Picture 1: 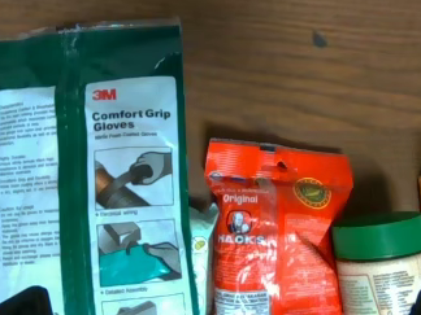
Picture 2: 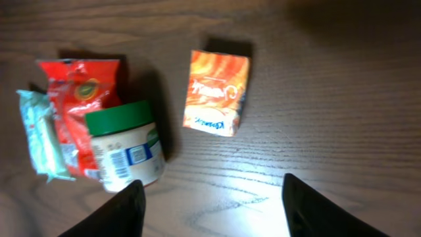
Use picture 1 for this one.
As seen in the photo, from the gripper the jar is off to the right.
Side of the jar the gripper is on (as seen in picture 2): right
